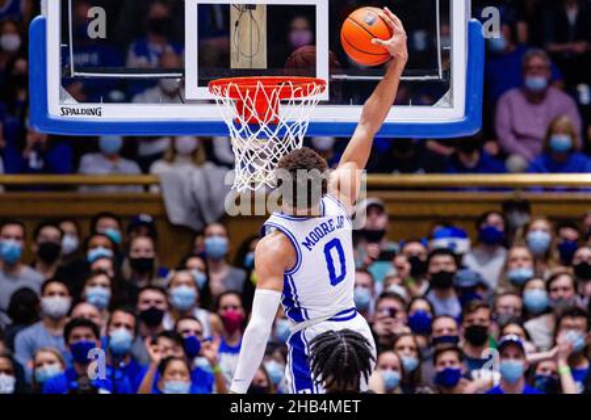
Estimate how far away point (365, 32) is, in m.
10.469
